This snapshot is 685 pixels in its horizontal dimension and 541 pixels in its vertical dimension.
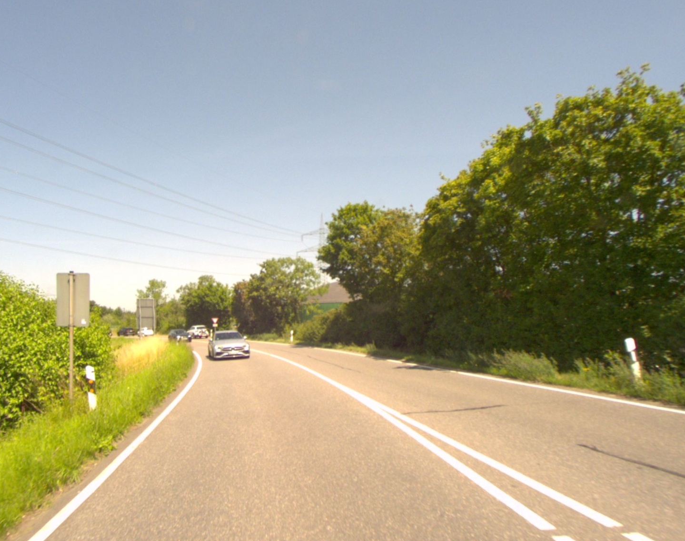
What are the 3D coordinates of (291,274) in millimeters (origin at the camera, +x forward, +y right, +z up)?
(43404, -5304, -486)

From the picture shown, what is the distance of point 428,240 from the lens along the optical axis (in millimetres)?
17341

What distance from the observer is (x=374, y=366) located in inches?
635

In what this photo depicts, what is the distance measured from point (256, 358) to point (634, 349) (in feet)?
49.7

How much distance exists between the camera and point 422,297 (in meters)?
21.1

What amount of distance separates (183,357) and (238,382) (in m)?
8.20

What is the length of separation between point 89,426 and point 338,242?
20601mm

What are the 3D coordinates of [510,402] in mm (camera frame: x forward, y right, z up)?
(8741, 3134, -2559)

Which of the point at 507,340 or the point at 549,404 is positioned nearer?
the point at 549,404

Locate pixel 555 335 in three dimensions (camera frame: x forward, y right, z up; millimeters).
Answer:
(13079, 5716, -1892)

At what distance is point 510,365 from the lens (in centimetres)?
1121

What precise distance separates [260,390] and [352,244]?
53.7 ft

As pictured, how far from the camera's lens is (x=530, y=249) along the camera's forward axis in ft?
49.8

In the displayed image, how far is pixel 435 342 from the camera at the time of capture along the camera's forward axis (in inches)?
762

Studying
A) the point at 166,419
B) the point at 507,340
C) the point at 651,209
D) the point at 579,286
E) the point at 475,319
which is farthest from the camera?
the point at 475,319

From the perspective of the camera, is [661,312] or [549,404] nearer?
[549,404]

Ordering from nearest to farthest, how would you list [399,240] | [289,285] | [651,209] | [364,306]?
[651,209] < [399,240] < [364,306] < [289,285]

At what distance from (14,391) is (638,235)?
13.5m

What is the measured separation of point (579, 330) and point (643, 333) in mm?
1997

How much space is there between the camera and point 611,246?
11.9 meters

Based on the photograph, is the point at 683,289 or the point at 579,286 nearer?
the point at 683,289

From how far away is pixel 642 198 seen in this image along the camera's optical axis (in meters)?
10.7

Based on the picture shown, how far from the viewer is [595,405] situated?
8440mm
